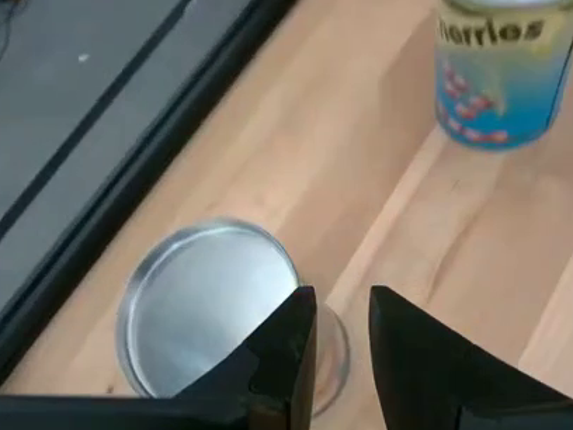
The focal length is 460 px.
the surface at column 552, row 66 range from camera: 7.8 in
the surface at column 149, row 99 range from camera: 55.0 in
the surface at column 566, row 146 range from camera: 9.4 in
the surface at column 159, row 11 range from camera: 61.6 in
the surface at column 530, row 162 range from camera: 9.5 in
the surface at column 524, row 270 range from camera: 8.6 in
